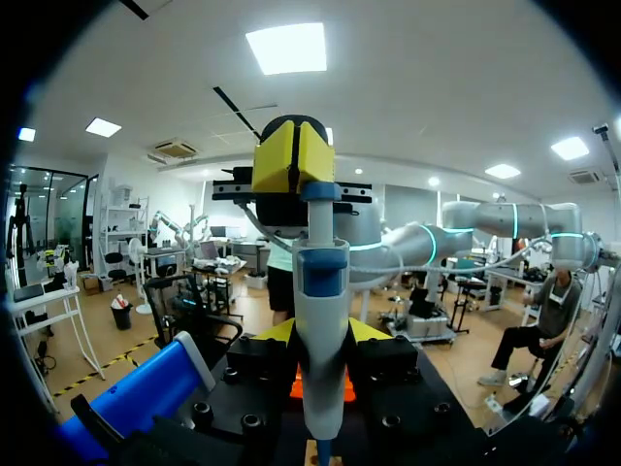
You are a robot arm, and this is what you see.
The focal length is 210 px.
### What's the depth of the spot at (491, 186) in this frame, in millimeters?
3572 mm

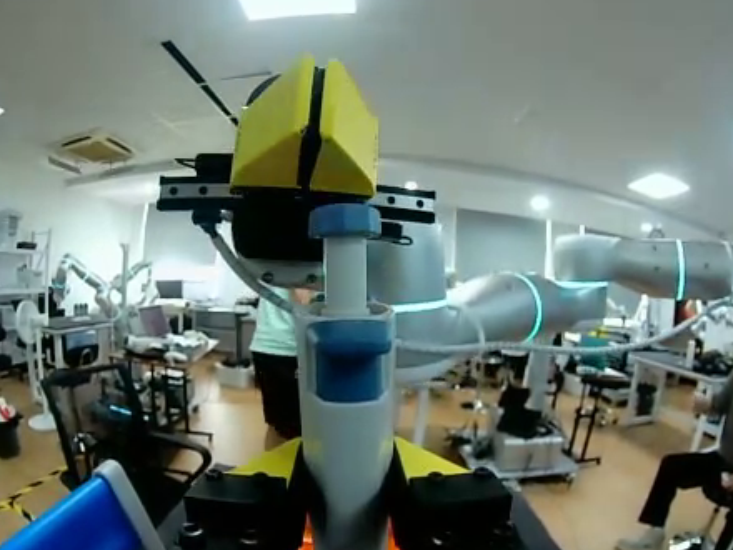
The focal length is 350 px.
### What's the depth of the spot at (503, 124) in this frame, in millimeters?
2728 mm

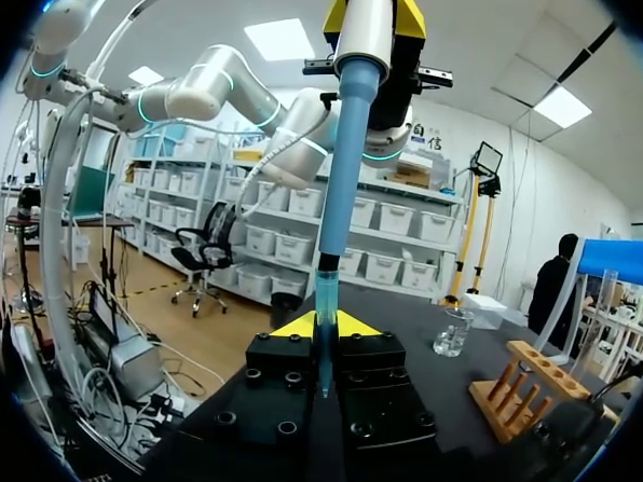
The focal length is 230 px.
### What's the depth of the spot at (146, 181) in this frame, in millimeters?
2471 mm

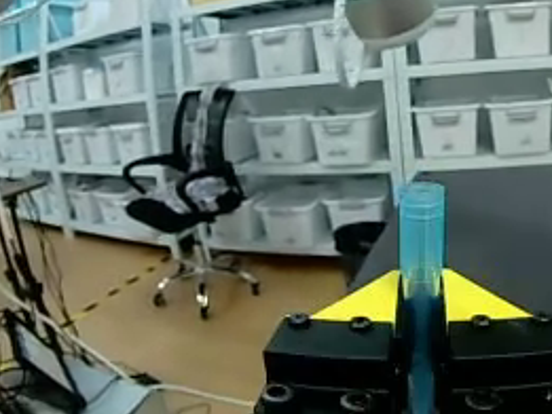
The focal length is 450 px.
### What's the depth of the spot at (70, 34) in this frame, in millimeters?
3025 mm

